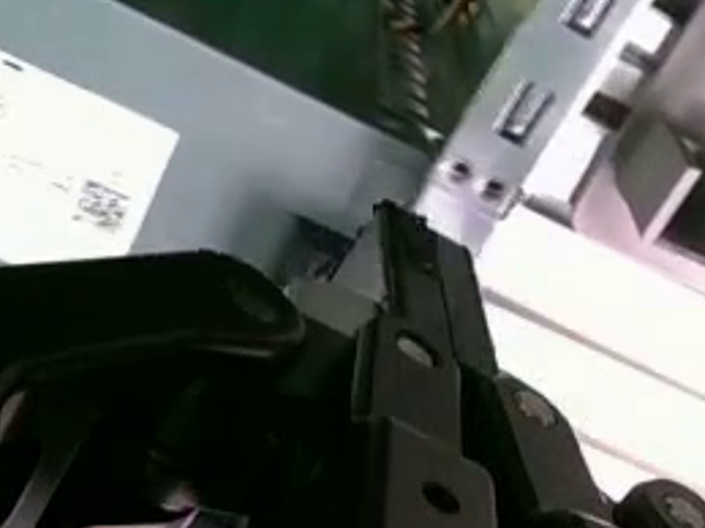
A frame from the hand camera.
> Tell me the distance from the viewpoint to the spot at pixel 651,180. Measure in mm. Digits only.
352
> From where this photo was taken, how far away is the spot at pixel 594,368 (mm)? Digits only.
419
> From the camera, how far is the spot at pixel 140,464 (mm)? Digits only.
111
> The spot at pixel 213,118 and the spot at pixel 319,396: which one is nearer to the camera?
spot at pixel 319,396
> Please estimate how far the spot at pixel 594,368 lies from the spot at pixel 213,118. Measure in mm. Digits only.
251
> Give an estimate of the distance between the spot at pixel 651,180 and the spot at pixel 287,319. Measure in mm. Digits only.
257
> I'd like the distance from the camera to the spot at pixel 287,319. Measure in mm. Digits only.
119
